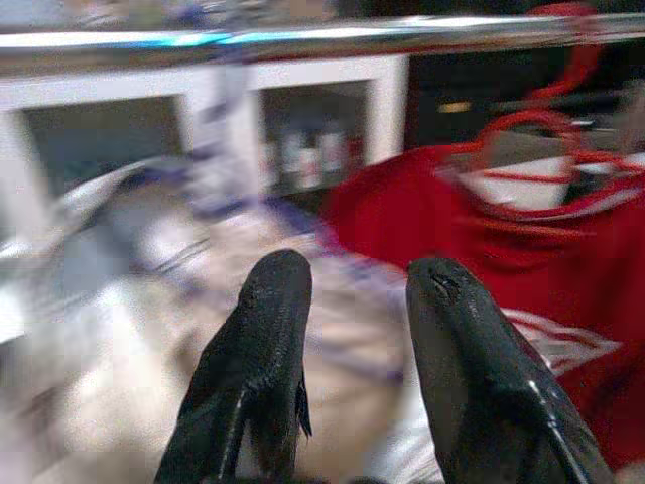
- quick q: the spot at pixel <571, 418> farther from cam than the spot at pixel <384, 107>? Return a boolean.
- false
- hey which is further back, the spot at pixel <266, 313> or the spot at pixel <440, 248>
Answer in a sentence.
- Between the spot at pixel <266, 313> and the spot at pixel <440, 248>, the object deeper in the scene is the spot at pixel <440, 248>.
- From the camera, how far is the spot at pixel <441, 328>? Answer in a sentence.
- Looking through the camera, the spot at pixel <441, 328> is about 7.3 centimetres away.
- Which has more distance from the camera: the spot at pixel <494, 228> or the spot at pixel <379, 138>? Answer in a sentence.
- Of the spot at pixel <379, 138> and the spot at pixel <494, 228>, the more remote from the camera is the spot at pixel <379, 138>.
- Next, the distance between the spot at pixel <571, 418> and the spot at pixel <384, 107>. Answer in a sentence.
- The spot at pixel <571, 418> and the spot at pixel <384, 107> are 87.3 centimetres apart.
- how far apart the spot at pixel <379, 138> and the spot at pixel <440, 248>
Answer in a sentence.
- The straight-line distance between the spot at pixel <379, 138> and the spot at pixel <440, 248> is 54.2 centimetres.
